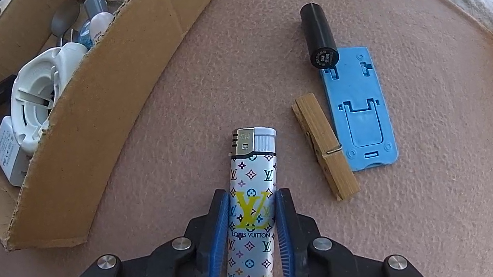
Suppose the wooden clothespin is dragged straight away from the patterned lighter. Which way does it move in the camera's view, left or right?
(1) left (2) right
(2)
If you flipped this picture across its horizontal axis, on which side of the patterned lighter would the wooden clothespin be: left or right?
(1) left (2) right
(2)
